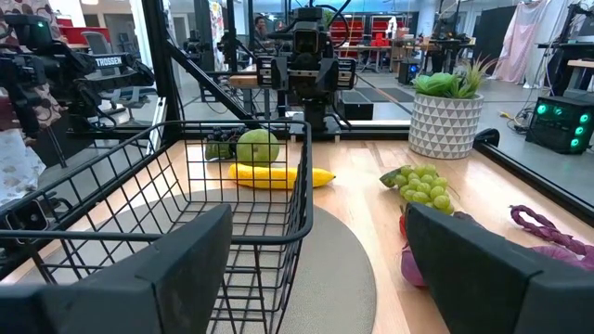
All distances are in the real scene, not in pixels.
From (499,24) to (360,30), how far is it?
2.30 meters

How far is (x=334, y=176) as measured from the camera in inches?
20.39

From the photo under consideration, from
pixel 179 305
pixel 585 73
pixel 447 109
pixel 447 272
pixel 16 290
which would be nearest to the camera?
pixel 16 290

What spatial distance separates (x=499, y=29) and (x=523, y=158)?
10.697 ft

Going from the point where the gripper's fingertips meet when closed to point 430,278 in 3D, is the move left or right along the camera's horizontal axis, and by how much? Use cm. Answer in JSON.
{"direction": "right", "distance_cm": 3.2}

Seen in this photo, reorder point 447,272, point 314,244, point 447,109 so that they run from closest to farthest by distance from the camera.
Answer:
point 447,272 < point 314,244 < point 447,109

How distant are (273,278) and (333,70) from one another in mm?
377

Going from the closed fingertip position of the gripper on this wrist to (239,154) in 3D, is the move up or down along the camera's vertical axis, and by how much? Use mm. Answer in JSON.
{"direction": "up", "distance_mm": 40}

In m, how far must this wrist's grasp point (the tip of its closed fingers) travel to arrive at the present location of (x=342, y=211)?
0.34

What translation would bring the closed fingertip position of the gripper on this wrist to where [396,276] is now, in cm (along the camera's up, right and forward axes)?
(-10.1, 9.9, 21.5)

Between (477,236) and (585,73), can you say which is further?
(585,73)

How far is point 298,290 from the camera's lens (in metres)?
0.30

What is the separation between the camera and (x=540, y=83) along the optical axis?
4.69 meters

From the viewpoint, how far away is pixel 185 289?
68 millimetres

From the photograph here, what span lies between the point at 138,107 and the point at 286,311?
385.6 centimetres

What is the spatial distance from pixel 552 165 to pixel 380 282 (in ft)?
11.03

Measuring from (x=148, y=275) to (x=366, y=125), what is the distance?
776 millimetres

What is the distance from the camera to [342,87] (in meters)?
0.57

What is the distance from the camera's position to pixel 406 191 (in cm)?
44.2

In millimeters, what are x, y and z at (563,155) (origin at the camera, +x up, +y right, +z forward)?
(105, 2683, 2977)

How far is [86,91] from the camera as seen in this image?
2.452 feet

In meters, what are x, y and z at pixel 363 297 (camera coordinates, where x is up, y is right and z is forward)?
(-0.131, 0.067, 0.297)

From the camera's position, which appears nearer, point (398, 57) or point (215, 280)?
point (215, 280)

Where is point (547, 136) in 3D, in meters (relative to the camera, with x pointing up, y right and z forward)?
(0.311, 2.692, 3.185)

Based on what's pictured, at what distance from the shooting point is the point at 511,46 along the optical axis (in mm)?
4988

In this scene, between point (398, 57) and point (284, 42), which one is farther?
point (398, 57)

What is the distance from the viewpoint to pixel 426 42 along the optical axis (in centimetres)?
495.9
